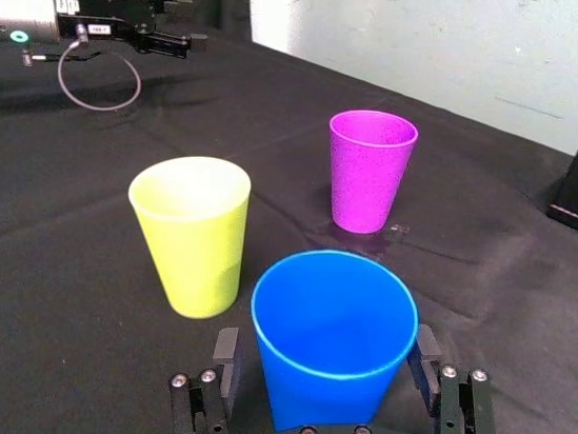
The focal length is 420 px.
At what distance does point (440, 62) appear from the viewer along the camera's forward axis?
0.815 meters

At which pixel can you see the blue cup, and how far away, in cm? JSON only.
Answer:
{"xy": [334, 333], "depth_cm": 19.4}

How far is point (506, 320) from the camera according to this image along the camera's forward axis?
25.9 centimetres

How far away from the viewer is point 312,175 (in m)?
0.399

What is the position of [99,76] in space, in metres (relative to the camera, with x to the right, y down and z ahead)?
(-0.277, -0.205, 0.606)

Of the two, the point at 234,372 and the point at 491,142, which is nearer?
the point at 234,372

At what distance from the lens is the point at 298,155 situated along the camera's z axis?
1.415ft

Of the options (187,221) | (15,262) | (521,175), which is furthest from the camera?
(521,175)

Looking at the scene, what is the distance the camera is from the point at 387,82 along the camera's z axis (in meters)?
0.930

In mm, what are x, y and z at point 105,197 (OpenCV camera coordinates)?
(-156, -17, 356)

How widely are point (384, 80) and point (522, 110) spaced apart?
0.312m

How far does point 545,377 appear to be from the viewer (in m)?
0.227

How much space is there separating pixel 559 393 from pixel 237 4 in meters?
1.047

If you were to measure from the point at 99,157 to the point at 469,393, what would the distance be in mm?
385

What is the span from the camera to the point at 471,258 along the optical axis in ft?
1.007

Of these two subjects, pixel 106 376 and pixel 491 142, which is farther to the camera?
pixel 491 142

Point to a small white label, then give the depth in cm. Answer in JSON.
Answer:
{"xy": [95, 28], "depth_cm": 43.2}

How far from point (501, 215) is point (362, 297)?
23.5cm

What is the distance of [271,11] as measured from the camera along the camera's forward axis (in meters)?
1.090
